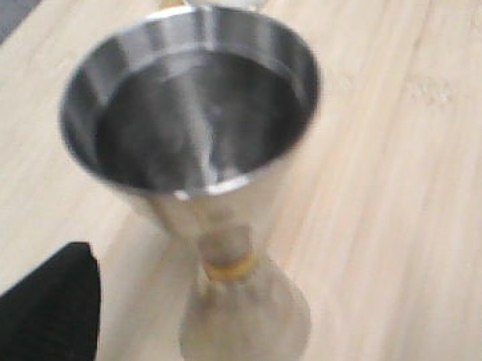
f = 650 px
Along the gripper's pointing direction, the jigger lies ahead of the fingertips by 3.9 cm.
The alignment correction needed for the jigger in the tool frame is 2.4 cm left and 1.9 cm up.
